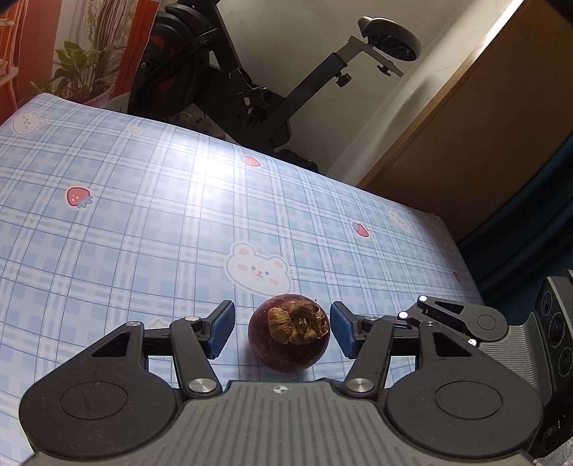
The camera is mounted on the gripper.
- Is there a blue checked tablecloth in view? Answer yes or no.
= yes
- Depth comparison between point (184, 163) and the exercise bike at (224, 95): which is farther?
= exercise bike at (224, 95)
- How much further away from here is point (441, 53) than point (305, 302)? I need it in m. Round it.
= 0.43
